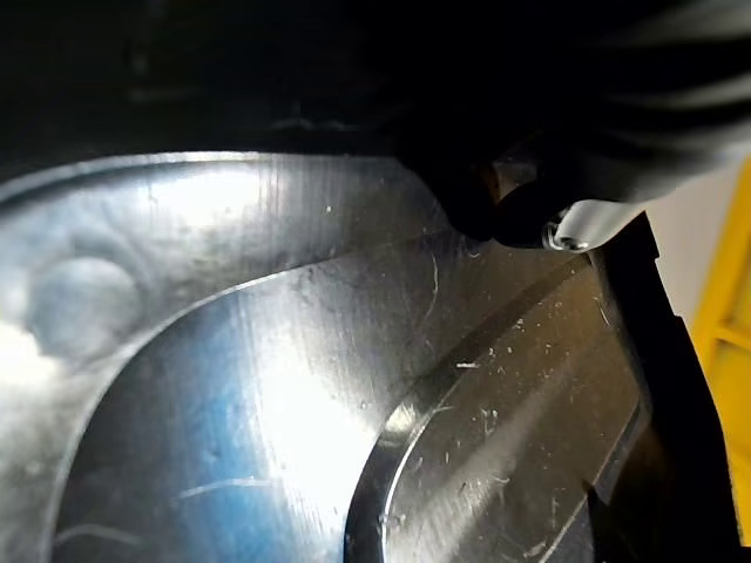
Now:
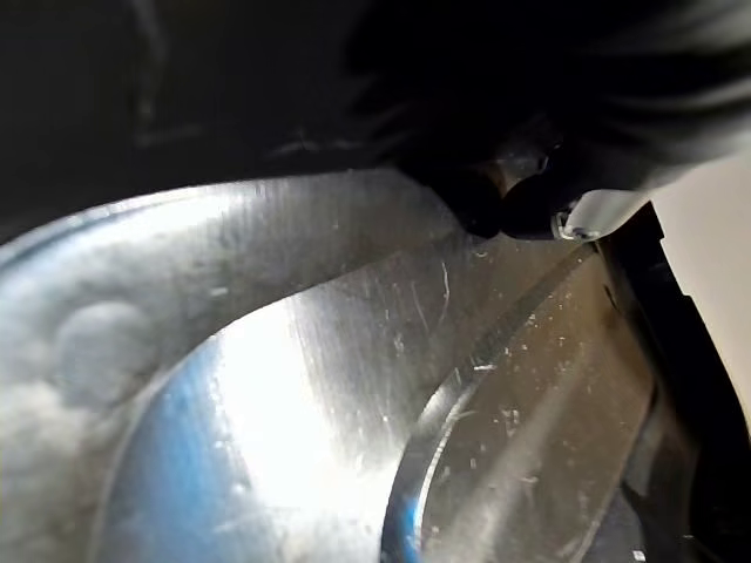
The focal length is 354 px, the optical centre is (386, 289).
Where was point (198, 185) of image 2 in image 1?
moved
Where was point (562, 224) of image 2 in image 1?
on the gripper
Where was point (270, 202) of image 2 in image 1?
moved
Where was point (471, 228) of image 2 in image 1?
moved
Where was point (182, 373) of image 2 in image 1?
moved
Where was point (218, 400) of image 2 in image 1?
moved
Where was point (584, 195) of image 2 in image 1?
on the gripper
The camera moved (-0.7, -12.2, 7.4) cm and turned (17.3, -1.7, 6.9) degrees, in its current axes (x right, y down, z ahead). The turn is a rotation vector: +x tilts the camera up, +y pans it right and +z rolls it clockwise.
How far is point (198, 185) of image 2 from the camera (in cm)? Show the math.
Match in image 1: it moved, so can't triangulate
Depth ≈ 7.8 cm
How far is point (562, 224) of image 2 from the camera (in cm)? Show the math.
Match in image 1: it moves with the camera, so can't triangulate
Depth ≈ 8.0 cm
